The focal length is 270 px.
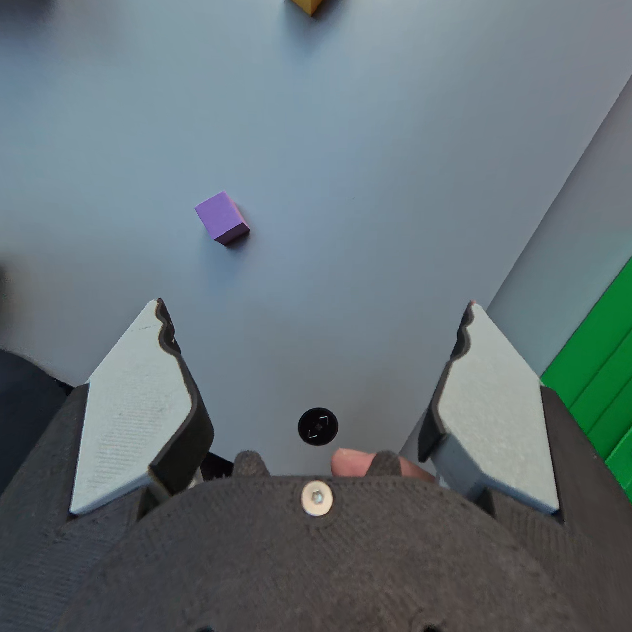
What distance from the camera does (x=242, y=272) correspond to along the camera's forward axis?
0.709 ft

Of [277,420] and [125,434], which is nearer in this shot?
[125,434]

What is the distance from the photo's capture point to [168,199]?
207 millimetres

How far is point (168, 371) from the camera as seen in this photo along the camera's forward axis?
83mm

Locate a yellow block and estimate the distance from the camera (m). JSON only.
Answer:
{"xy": [309, 6], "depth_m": 0.191}

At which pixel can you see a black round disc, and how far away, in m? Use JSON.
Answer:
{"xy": [317, 426], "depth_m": 0.232}

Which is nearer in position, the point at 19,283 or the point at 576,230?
the point at 19,283

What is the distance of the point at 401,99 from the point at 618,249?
0.30m

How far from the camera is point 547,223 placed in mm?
285

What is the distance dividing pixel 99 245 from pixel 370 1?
0.911 ft

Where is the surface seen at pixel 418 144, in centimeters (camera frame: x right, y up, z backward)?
(8.2, 13.7, -21.2)

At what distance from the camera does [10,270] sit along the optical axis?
0.678 ft

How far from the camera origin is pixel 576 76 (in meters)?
0.21

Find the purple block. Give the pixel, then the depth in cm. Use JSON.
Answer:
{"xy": [222, 218], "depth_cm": 18.7}

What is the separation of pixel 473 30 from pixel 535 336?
0.955 feet

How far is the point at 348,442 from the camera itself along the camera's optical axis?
0.771 feet

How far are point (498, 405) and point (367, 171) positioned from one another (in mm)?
198

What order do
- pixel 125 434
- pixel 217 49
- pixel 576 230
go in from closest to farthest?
1. pixel 125 434
2. pixel 217 49
3. pixel 576 230

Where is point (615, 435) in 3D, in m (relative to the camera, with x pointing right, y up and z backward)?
(0.244, -0.098, -0.217)

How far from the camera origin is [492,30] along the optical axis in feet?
0.67

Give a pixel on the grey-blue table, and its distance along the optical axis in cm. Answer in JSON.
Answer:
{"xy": [376, 171], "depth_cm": 21.3}
